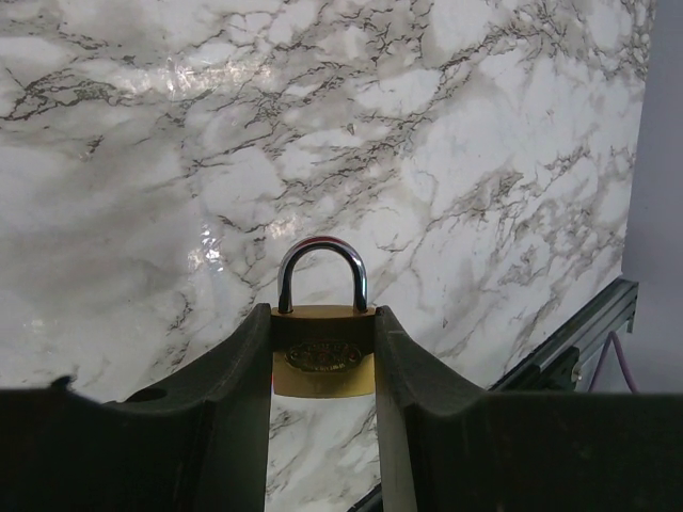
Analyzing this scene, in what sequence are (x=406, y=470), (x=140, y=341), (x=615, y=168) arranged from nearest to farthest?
1. (x=406, y=470)
2. (x=140, y=341)
3. (x=615, y=168)

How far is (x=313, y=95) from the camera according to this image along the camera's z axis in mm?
221

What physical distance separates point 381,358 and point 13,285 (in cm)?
14.4

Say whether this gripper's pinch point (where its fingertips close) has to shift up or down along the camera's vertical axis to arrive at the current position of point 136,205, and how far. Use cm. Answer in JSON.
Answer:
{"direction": "up", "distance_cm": 4.3}

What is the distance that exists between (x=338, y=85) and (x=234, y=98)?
0.064 meters

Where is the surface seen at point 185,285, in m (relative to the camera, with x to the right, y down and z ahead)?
(-0.076, 0.012, 0.199)

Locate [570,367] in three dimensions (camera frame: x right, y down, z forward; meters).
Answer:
(0.292, 0.137, 0.535)

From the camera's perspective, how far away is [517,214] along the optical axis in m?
0.385

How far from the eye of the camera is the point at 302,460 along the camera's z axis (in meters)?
0.275

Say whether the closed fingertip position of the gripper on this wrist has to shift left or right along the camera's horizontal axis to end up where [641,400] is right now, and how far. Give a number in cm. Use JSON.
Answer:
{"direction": "right", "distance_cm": 3.0}

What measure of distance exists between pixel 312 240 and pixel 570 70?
1.246ft

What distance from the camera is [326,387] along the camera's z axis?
147 mm

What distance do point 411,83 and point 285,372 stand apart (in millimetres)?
203

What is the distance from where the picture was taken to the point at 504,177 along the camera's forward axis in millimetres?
358

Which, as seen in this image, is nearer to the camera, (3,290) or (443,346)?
(3,290)

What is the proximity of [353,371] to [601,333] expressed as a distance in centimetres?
59.9

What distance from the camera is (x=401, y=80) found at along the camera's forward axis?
259 mm

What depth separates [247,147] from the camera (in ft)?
0.668

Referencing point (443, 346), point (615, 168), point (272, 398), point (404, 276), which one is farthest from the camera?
point (615, 168)

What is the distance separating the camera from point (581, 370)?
57.3cm

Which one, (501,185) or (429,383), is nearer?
(429,383)

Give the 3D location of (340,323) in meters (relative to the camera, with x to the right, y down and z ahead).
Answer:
(-0.001, 0.021, 0.142)

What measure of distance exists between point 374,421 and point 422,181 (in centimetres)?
18.1

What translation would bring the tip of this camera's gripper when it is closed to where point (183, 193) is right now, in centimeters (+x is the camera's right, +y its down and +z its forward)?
(-6.7, -4.9, 4.0)

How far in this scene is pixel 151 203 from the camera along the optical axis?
0.181 metres

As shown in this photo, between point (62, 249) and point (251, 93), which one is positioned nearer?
point (62, 249)

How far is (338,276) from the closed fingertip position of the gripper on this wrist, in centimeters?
11.1
